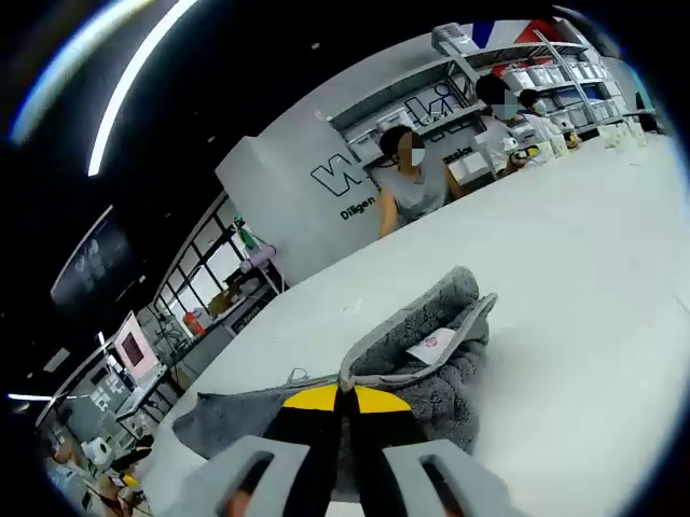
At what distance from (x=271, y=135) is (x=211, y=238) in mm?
2646

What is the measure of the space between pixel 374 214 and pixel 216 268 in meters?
3.702

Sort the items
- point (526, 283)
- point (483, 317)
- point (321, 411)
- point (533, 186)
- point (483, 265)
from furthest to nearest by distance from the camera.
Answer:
point (533, 186) → point (483, 265) → point (526, 283) → point (483, 317) → point (321, 411)

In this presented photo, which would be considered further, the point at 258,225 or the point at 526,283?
the point at 258,225

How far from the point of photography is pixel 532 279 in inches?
5.93

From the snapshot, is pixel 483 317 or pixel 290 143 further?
pixel 290 143

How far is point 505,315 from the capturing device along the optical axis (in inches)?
5.65

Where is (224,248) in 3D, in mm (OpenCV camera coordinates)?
(-2567, -577, 4204)

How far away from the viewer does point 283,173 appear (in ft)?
9.202

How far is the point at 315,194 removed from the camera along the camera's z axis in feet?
9.498

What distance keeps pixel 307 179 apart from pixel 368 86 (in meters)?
1.568

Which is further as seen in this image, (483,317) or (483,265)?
(483,265)

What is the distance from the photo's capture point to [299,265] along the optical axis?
3137mm

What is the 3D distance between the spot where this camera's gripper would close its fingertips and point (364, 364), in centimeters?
1.2

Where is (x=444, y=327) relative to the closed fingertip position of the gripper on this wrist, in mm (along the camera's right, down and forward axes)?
(48, -23, 1)

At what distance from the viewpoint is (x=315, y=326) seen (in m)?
0.361

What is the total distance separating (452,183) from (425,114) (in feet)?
5.502

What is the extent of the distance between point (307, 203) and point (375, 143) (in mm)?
1327

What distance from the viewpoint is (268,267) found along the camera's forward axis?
313.3cm

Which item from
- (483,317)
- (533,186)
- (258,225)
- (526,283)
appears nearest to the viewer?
(483,317)

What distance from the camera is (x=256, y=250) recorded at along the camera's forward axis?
2649 mm

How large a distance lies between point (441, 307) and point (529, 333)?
69mm

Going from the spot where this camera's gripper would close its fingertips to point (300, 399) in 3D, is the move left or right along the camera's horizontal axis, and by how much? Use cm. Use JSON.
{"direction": "left", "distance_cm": 3.3}

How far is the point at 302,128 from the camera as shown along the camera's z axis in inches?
101.41

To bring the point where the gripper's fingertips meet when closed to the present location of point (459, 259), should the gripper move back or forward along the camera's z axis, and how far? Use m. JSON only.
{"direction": "forward", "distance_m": 0.148}

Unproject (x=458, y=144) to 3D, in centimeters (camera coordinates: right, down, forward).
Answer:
(130.6, -155.3, 212.0)

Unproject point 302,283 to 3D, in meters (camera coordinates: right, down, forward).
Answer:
(-0.170, 0.029, 0.831)
